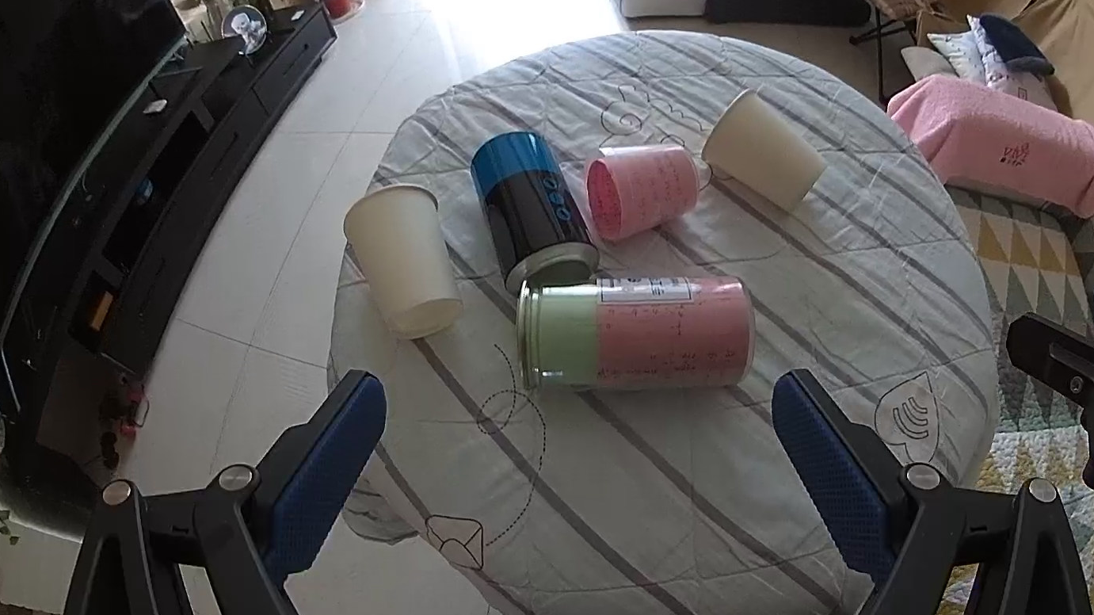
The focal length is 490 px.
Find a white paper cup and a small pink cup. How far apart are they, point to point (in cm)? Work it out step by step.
White paper cup: pixel (390, 227), depth ≈ 30.5 cm
Small pink cup: pixel (636, 188), depth ≈ 32.8 cm
Difference in the image plane ≈ 16.5 cm
Depth difference = 32.8 - 30.5 = 2.3 cm
Distance = √(difference in the image plane² + depth difference²) = √(16.5² + 2.3²) = 16.7 cm
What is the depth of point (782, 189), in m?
0.348
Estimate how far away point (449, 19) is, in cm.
188.1
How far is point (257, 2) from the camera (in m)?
1.574
